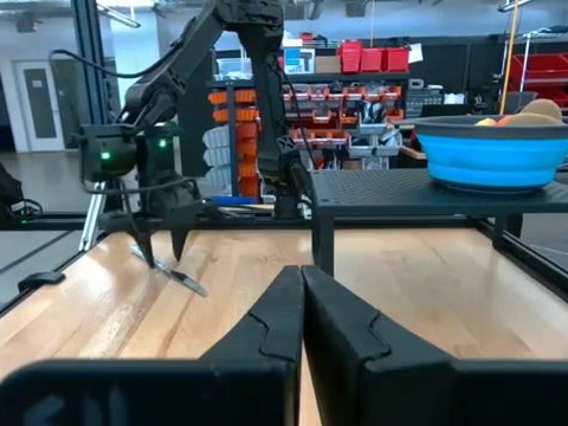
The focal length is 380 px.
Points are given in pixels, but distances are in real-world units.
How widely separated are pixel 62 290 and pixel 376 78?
2095 mm

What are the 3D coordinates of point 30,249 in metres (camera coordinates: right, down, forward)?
(-1.963, 0.279, 2.816)

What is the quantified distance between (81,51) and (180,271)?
450 mm

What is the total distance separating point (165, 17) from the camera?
15.116 ft

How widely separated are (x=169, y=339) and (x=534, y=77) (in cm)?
459.7

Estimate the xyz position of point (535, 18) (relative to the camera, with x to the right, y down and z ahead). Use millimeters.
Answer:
(2704, -2103, 4287)

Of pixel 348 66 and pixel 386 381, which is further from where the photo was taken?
pixel 348 66

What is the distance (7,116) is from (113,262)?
5041 mm

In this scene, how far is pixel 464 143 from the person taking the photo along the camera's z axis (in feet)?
1.473

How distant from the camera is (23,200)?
786 millimetres

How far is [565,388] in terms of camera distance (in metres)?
0.036

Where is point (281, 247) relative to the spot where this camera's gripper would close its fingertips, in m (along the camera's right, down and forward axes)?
(-0.010, 0.042, 0.566)

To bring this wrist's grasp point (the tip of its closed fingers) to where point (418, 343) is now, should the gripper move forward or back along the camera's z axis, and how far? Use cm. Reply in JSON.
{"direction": "back", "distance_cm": 4.6}

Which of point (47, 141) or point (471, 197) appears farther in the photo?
point (47, 141)

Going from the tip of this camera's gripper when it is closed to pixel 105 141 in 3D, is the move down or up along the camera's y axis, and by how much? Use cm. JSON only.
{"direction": "up", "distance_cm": 11.4}

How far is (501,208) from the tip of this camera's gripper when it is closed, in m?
0.404

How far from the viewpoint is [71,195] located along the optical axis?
3057 millimetres

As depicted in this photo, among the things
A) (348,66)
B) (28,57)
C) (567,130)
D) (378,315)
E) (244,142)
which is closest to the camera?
(378,315)

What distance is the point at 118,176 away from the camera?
0.518m

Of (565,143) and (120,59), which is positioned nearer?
(565,143)

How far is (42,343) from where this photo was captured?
40.6 cm

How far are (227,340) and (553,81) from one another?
4.797m

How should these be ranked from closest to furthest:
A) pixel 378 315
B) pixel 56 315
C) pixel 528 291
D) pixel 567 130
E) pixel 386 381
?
1. pixel 386 381
2. pixel 378 315
3. pixel 567 130
4. pixel 56 315
5. pixel 528 291

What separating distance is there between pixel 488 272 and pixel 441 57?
443.8 cm

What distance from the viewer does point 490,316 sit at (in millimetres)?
465

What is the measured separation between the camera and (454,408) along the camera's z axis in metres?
0.037

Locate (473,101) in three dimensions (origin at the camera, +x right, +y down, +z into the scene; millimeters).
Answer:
(2161, -1280, 4504)
